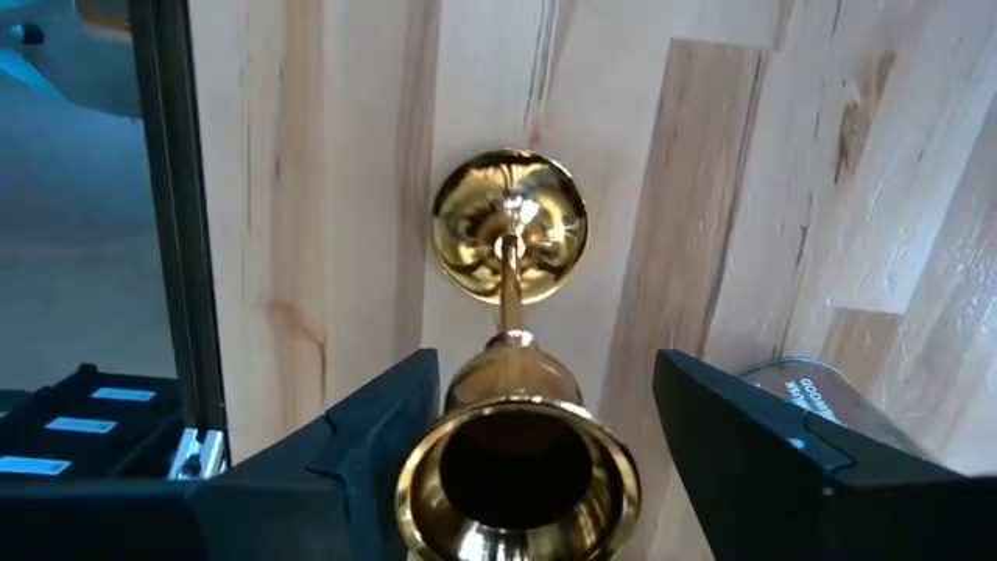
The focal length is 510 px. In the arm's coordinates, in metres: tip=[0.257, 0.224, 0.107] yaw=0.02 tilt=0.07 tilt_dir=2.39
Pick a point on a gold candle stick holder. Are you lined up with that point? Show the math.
Gold candle stick holder: at (511, 351)
Where the gripper would land: (556, 366)
Error right in the picture: about -0.009 m
Error up in the picture: about 0.016 m
Picture right, in the arm's axes = (cos(yaw), sin(yaw)) = (cos(0.02), sin(0.02)) = (1.000, 0.020)
Picture up, in the arm's axes = (-sin(yaw), cos(yaw)) = (-0.020, 1.000)
Move = error right * picture right + error up * picture up = -0.009 * (1.000, 0.020) + 0.016 * (-0.020, 1.000) = (-0.009, 0.016) m
New position = tip + move = (0.257, 0.224) + (-0.009, 0.016) = (0.248, 0.240) m
Length of the move = sqrt((-0.009)^2 + 0.016^2) = 0.018 m
Lined up (within 0.02 m)? 0.018 < 0.02, so yes
